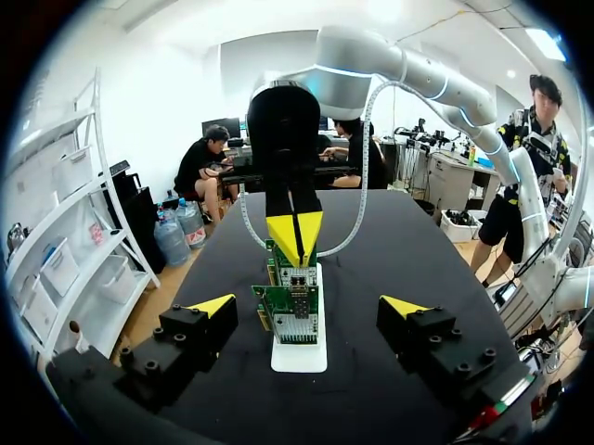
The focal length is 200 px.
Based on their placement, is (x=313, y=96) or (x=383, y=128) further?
(x=383, y=128)

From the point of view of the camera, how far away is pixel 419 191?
2267 mm

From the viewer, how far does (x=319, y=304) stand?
324 millimetres

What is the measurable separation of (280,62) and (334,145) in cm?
156.5

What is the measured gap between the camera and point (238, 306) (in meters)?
0.323

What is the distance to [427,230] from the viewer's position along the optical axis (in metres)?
0.498

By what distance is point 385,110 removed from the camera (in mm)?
2349

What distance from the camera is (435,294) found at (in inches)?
12.27

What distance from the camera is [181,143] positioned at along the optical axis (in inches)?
82.46

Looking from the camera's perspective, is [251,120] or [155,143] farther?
[155,143]

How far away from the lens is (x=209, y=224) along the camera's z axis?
6.741ft

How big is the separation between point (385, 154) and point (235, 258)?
2.523m

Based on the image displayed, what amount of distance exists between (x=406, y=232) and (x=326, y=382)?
1.431 ft

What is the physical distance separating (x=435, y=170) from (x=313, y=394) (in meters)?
2.175

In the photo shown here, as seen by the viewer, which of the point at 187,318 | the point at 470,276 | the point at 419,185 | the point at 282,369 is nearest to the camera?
the point at 187,318

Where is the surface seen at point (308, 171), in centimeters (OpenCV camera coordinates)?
(0.2, -5.5, 19.2)

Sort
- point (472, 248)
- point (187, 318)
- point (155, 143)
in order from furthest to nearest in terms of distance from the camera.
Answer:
point (155, 143) → point (472, 248) → point (187, 318)

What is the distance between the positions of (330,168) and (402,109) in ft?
9.937

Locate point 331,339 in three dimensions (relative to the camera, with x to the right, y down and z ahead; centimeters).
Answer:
(3.9, 17.6, 26.5)

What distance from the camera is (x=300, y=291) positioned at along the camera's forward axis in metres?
0.168

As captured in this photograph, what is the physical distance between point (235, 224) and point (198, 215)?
1.324m

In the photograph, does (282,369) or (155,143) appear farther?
(155,143)

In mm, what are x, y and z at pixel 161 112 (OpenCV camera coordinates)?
(-1774, -1401, 1591)
